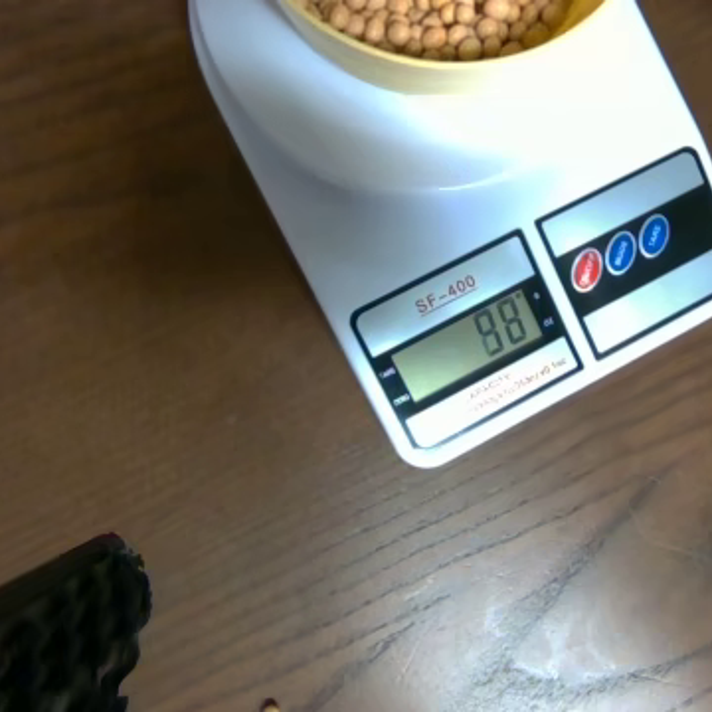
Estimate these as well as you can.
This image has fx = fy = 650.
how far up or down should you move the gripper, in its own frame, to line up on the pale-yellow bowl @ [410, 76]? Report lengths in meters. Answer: Up by 0.064 m.
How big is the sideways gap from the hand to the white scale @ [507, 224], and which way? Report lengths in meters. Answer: Right by 0.022 m.
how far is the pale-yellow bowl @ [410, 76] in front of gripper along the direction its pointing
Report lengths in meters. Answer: 0.123 m.
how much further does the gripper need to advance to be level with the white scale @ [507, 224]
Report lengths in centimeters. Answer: 15.1 cm.
